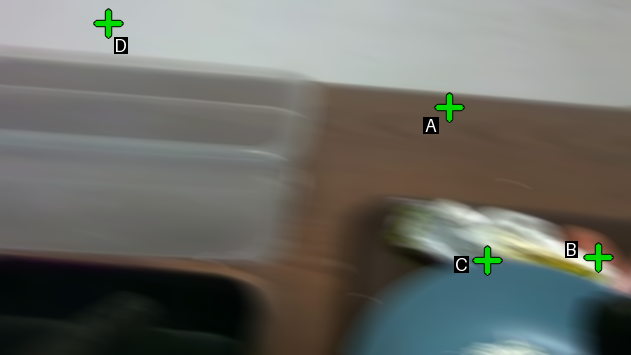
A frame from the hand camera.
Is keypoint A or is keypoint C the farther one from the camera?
Keypoint A.
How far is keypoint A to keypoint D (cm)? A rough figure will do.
44 centimeters.
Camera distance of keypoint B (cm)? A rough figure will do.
31 centimeters.
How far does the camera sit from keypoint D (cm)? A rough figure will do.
60 centimeters.
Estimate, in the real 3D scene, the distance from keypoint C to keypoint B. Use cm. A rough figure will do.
9 centimeters.
